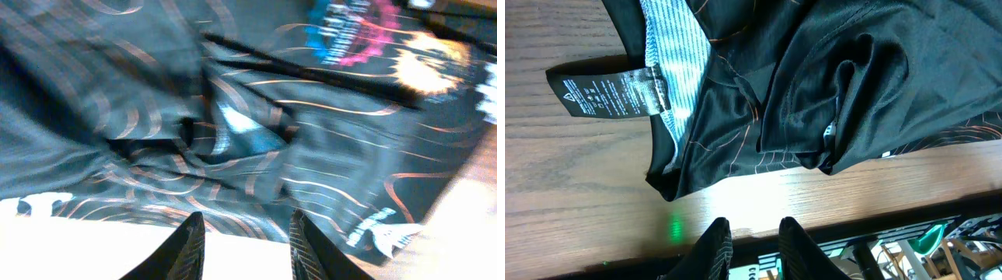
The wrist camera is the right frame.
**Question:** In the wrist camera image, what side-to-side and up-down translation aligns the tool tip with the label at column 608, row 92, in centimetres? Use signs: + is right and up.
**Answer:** [-7.9, 3.5]

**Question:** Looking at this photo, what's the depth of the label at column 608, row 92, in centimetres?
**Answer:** 13.7

